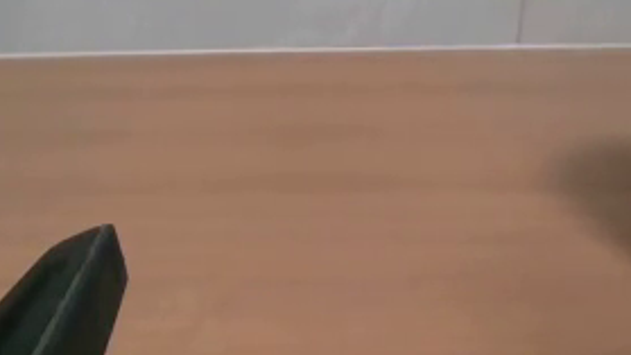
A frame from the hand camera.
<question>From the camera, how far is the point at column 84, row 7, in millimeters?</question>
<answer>873 mm</answer>
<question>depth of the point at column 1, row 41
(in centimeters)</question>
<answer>89.6 cm</answer>
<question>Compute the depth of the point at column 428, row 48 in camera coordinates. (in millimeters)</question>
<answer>880 mm</answer>
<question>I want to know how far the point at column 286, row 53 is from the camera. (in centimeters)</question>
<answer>87.9 cm</answer>
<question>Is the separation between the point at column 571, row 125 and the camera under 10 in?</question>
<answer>no</answer>
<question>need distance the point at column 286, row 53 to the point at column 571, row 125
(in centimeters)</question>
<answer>34.9 cm</answer>
